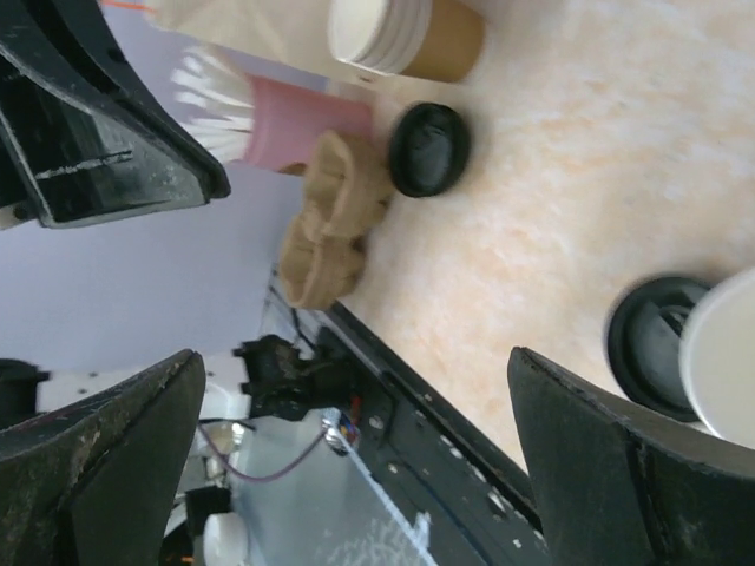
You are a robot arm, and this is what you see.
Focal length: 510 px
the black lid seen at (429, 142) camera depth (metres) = 0.504
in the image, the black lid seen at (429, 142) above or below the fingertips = above
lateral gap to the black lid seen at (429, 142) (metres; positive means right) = 0.064
